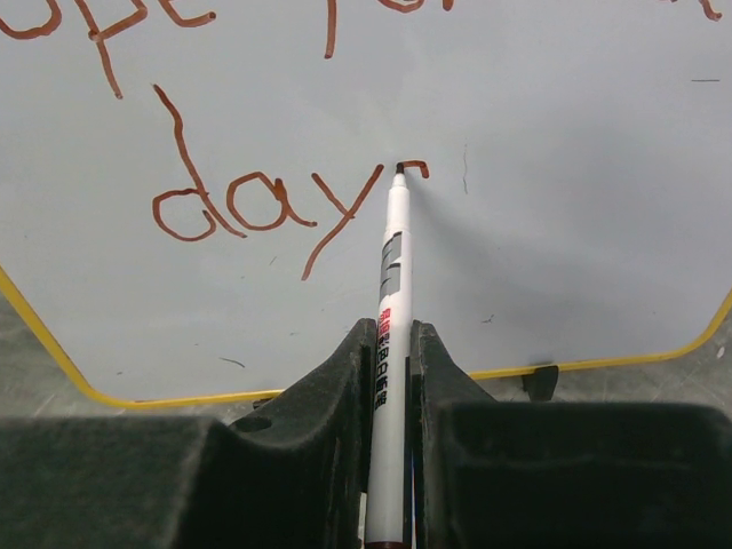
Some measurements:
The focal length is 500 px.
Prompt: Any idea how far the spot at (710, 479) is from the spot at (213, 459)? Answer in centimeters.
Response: Just about 4 centimeters.

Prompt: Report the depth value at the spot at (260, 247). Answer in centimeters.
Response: It's about 21 centimeters away.

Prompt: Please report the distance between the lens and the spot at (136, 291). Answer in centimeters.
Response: I'd estimate 22 centimeters.

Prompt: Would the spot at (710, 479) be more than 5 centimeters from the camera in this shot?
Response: No.

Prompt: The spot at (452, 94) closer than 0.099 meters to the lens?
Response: No.

